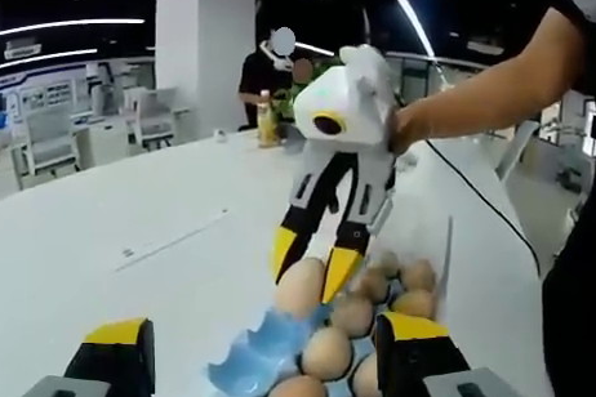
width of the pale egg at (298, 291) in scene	4 cm
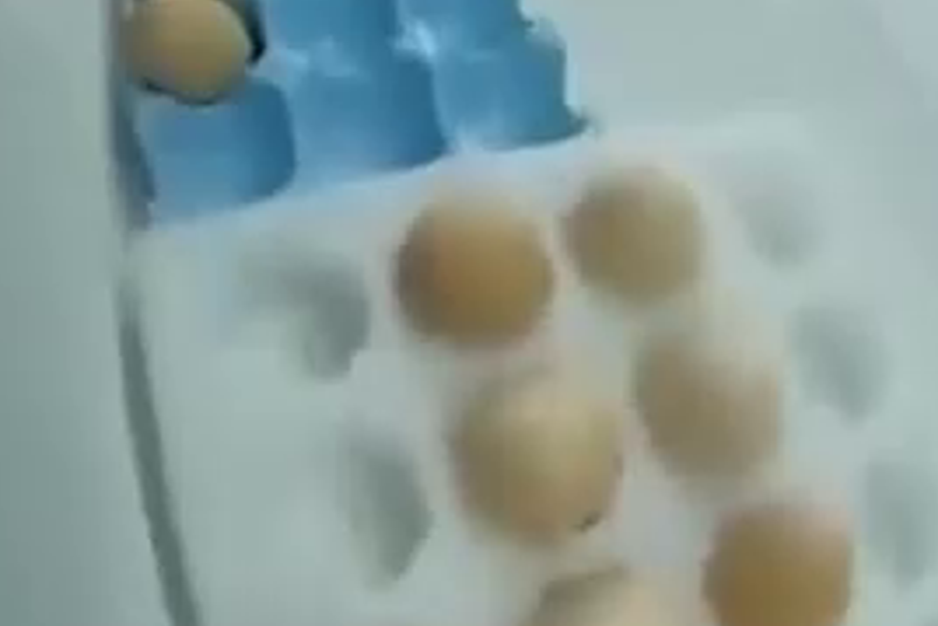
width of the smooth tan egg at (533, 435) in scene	4 cm
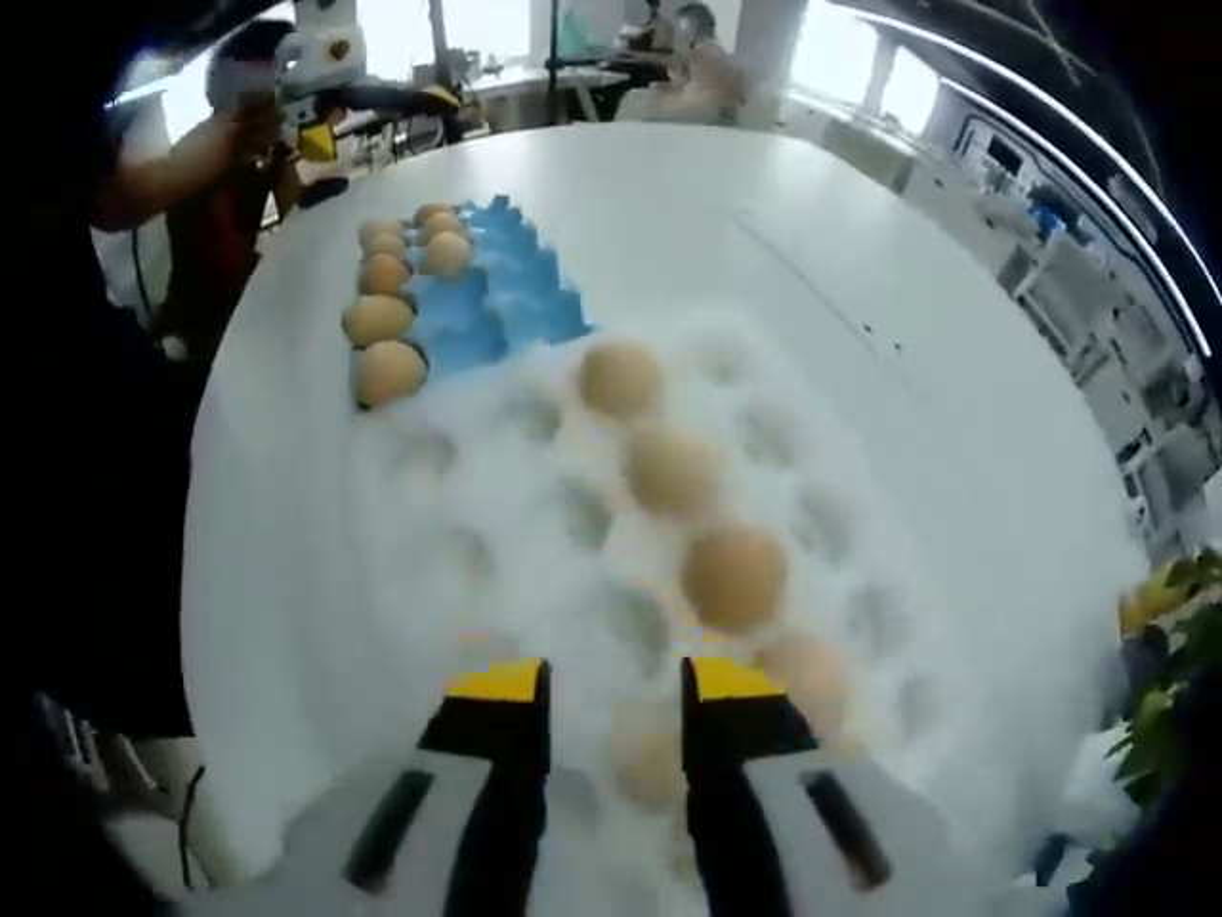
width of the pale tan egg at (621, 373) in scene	4 cm
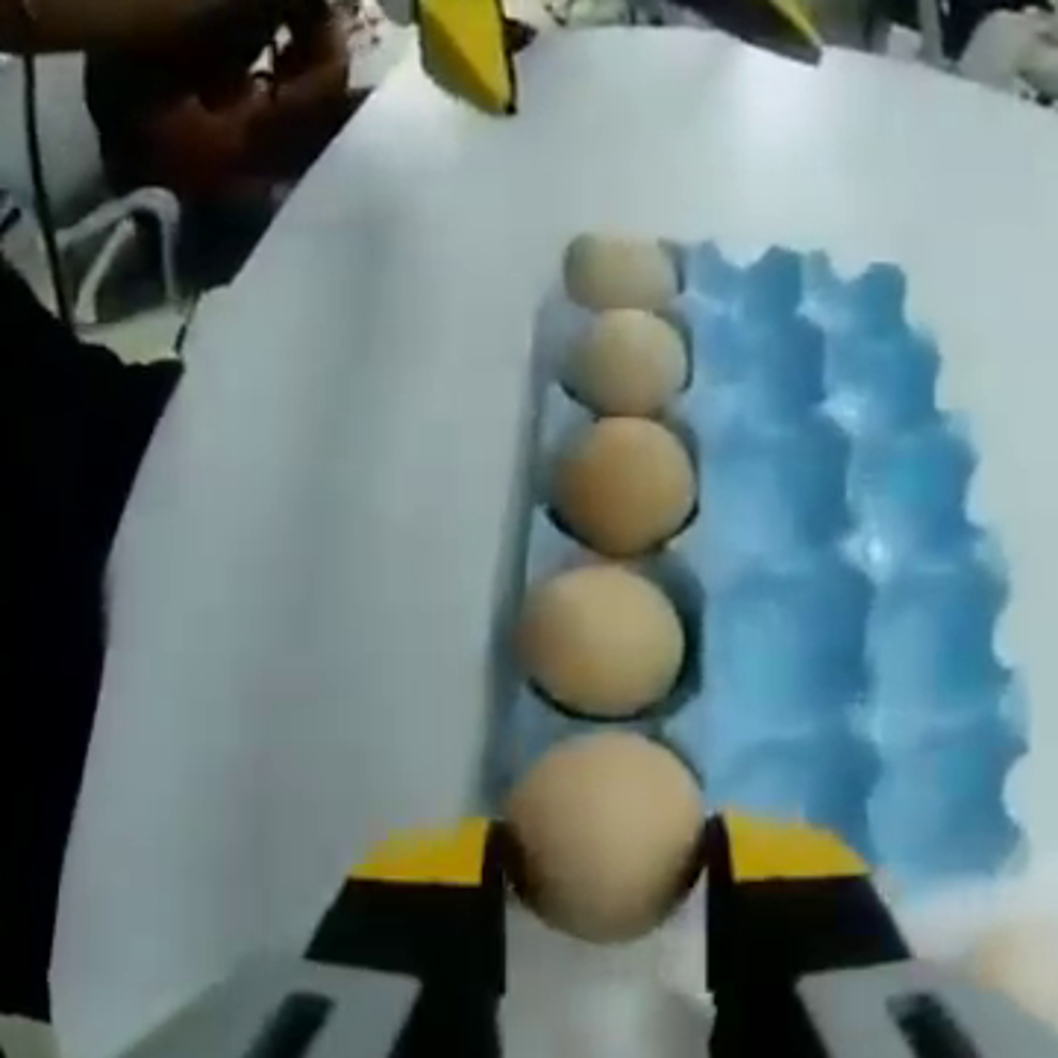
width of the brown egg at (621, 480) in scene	4 cm
